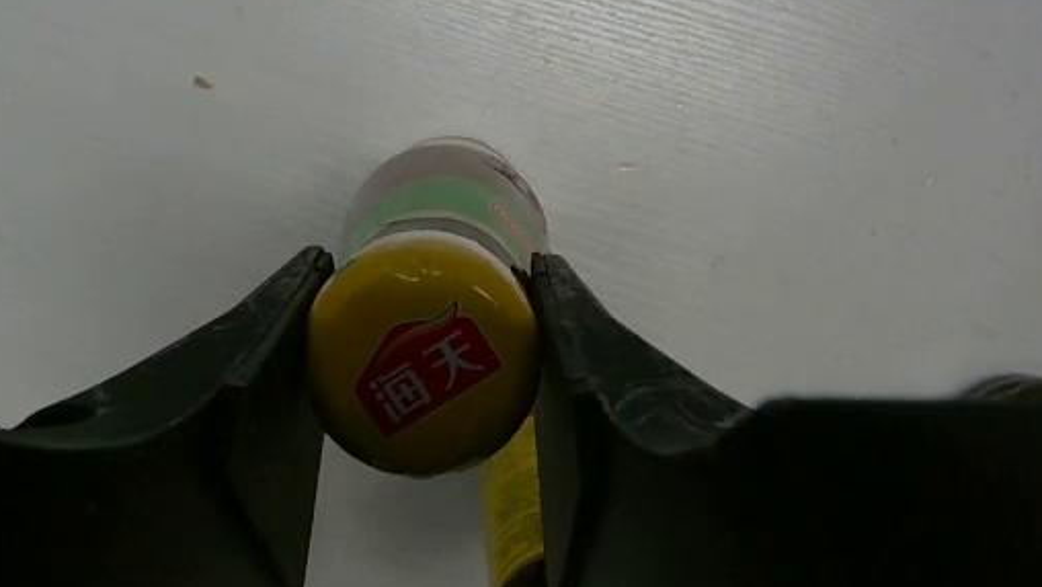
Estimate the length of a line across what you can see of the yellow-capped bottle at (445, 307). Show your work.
Real size ≈ 2.9 cm
Edges: (316, 300), (533, 312)
Apparent size = sqrt((533 - 316)^2 + (312 - 300)^2) = 217 px
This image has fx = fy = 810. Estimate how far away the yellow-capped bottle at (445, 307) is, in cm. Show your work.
Depth = focal length * real size / apparent size = 810 * 2.9 / 217 = 10.8 cm
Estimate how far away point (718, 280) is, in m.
0.294
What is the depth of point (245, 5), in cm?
29.0
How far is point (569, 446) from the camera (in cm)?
7.3
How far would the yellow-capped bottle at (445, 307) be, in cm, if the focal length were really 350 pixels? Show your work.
Depth = focal length * real size / apparent size = 350 * 2.9 / 217 = 4.7 cm
